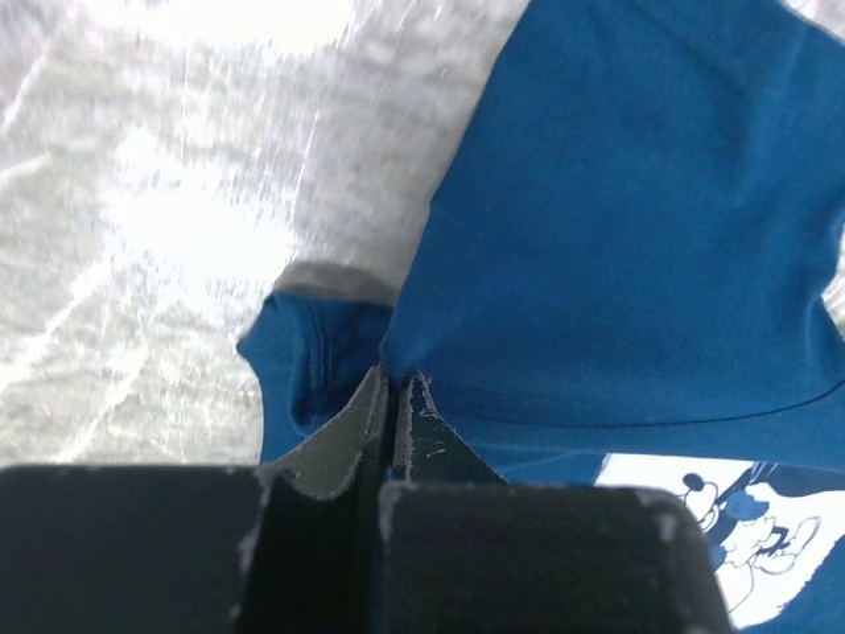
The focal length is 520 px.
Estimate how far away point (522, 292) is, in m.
0.204
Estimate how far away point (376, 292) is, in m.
0.211
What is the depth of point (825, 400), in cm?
24.5
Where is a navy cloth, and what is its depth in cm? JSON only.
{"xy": [611, 316], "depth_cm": 21.3}
